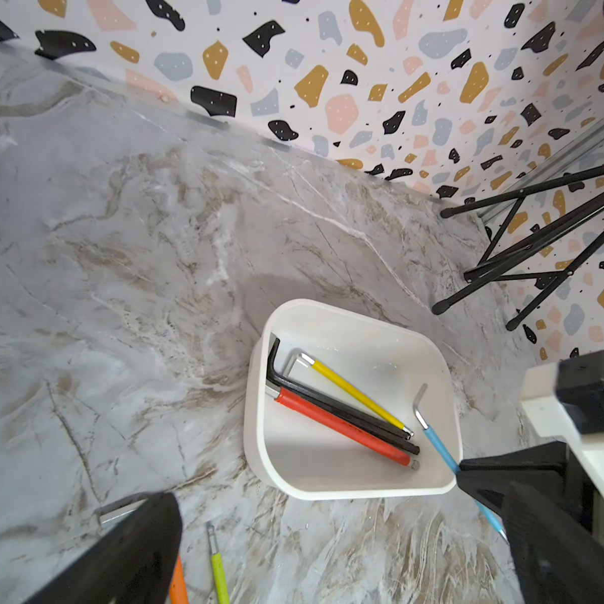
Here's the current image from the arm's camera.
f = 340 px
> In which lateral direction, left or right, does the glossy white storage box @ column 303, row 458 sit relative to the gripper?
Left, as far as I can tell.
